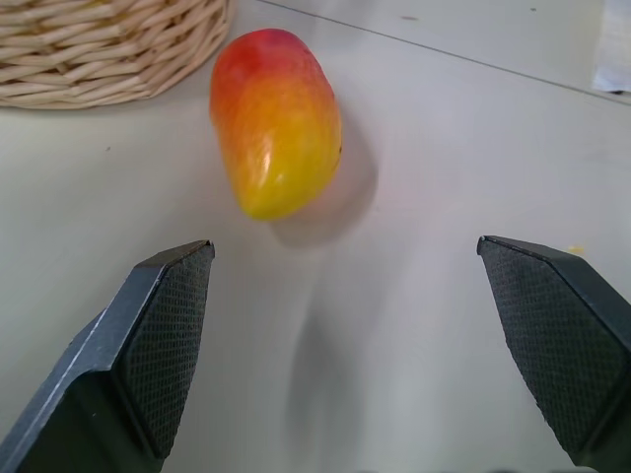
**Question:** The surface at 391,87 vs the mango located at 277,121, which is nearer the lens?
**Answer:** The mango located at 277,121

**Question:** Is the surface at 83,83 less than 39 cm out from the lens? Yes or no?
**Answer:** Yes

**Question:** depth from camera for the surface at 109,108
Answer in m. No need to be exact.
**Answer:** Approx. 0.22 m

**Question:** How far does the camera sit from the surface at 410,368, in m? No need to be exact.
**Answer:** Approx. 0.15 m

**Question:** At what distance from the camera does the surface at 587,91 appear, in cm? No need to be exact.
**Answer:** Approx. 24 cm

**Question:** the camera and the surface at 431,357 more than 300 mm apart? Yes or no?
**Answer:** No

